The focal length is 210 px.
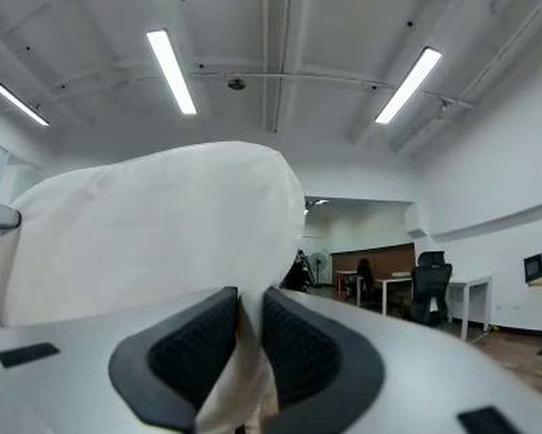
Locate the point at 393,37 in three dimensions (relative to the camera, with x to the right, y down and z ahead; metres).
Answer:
(1.476, -1.975, 1.696)

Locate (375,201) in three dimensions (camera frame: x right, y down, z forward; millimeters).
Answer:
(1818, -241, 3457)

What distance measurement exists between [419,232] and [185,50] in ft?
15.599

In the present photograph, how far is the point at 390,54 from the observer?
1923 millimetres

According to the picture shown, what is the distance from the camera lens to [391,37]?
170.2 centimetres

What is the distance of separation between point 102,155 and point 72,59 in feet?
6.478

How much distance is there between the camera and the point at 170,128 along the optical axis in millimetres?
3490

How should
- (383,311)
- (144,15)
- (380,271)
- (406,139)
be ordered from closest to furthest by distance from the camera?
(144,15) → (406,139) → (383,311) → (380,271)

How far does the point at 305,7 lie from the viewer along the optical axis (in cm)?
143.2

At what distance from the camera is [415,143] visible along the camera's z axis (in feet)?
10.555

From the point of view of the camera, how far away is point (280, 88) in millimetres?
2569

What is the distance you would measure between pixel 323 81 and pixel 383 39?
0.977 m

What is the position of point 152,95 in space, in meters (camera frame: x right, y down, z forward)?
(-2.094, -2.140, 2.943)

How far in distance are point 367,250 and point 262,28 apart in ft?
17.763

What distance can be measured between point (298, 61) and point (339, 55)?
53.9 cm

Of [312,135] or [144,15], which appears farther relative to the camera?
[312,135]

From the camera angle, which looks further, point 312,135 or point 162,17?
point 312,135

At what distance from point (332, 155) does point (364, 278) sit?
255.5 cm

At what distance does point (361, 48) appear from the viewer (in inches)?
76.14

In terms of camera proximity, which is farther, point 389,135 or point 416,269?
point 389,135

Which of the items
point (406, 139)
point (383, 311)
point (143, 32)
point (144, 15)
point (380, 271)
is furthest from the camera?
point (380, 271)

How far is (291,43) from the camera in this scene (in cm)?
185.0

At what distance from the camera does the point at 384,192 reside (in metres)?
3.444
